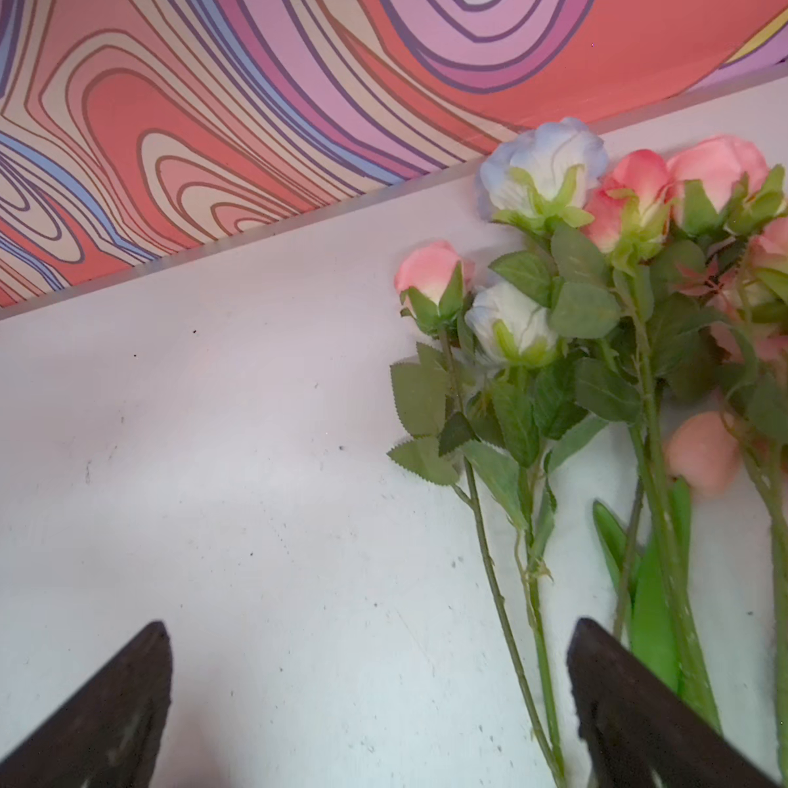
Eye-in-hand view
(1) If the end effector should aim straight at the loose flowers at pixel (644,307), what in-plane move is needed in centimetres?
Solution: right: 16.3 and up: 1.4
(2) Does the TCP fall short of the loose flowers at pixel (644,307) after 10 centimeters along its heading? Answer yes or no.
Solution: Yes
